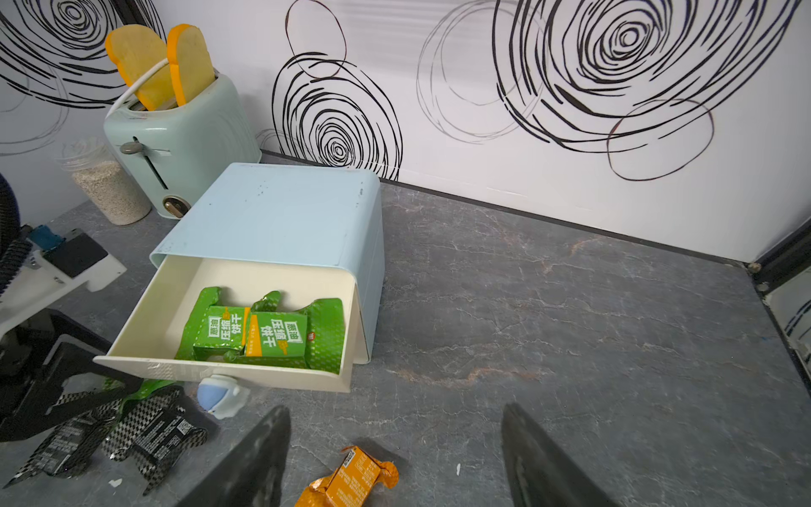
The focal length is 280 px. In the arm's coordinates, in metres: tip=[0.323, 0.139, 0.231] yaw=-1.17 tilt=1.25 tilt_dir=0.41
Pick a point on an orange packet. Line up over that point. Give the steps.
Orange packet: at (342, 490)
Where the gripper would land: (410, 502)
Offset right in the picture ~ -0.059 m
Offset up in the picture ~ 0.007 m
Picture right, in the arm's axes = (cos(yaw), sin(yaw)) = (cos(-1.17), sin(-1.17)) = (0.390, -0.921)
Picture up, in the arm's axes = (-sin(yaw), cos(yaw)) = (0.921, 0.390)
Move = offset right * picture right + offset up * picture up = -0.059 * (0.390, -0.921) + 0.007 * (0.921, 0.390) = (-0.017, 0.057) m
Goal = tip + move = (0.323, 0.139) + (-0.017, 0.057) = (0.306, 0.196) m
Distance to move = sqrt((-0.017)**2 + 0.057**2) = 0.059 m
Lined up already (within 0.02 m)? 0.059 >= 0.02, so no
